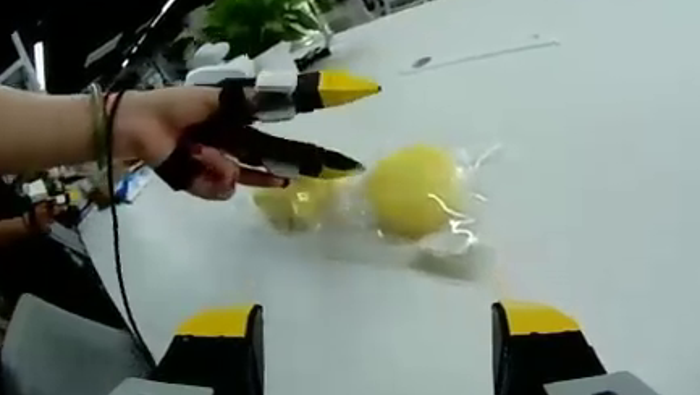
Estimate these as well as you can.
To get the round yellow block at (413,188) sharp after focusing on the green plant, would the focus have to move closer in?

yes

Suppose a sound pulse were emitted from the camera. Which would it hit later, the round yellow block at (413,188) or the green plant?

the green plant

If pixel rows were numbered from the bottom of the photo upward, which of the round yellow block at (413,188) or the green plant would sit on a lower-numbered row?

the round yellow block

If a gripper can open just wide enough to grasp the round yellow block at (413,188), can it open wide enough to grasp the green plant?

no

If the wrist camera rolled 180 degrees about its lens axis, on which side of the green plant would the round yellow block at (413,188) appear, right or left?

left

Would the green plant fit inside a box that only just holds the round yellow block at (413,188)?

no

